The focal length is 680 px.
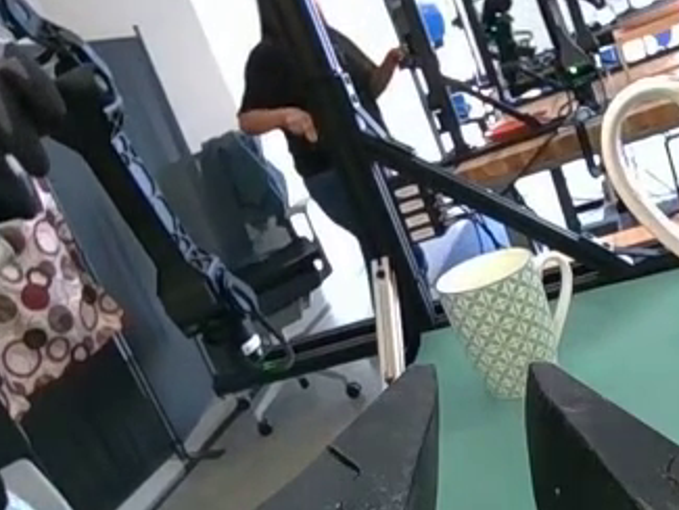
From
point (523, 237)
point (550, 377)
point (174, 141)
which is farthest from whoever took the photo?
point (174, 141)

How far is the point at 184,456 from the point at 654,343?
203.9 cm

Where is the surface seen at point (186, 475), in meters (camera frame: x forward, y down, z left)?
(2.268, 0.719, 0.489)

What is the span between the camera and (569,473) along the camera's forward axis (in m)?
0.080

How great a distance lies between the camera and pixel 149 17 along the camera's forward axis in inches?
109.78

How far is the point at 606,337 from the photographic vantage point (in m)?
0.574

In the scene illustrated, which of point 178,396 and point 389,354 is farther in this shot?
point 178,396

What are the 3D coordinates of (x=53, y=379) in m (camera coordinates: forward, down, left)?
(2.059, 0.359, 0.809)

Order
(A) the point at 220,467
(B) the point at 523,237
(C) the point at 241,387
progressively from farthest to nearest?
(A) the point at 220,467, (C) the point at 241,387, (B) the point at 523,237

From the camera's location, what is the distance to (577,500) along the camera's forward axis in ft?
0.252

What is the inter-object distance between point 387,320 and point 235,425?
1923mm

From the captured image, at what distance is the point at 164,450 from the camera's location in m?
2.288

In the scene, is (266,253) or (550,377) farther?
(266,253)

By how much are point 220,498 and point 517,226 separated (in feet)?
5.410

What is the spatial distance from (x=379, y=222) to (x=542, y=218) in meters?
0.163

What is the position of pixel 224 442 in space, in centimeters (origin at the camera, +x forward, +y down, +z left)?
(237.9, 64.3, 38.6)

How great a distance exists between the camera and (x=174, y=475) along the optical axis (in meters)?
2.262

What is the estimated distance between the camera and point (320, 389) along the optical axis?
8.149 feet

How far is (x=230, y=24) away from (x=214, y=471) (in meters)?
1.696

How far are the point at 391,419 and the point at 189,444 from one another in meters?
2.413

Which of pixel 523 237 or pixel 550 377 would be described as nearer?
pixel 550 377

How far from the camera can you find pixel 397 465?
0.232ft

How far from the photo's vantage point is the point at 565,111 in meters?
1.511
